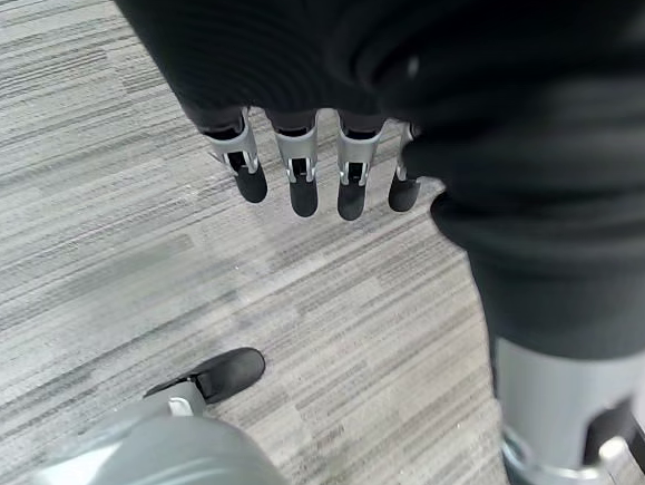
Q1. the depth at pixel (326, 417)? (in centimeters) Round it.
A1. 59 centimeters

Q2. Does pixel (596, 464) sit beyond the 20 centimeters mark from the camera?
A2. no

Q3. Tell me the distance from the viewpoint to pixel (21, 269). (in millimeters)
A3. 557 millimeters

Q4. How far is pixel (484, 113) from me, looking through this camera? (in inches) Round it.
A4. 2 inches

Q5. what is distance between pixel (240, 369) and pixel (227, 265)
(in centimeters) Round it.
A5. 18 centimeters

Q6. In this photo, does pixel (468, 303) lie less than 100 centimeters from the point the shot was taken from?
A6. yes

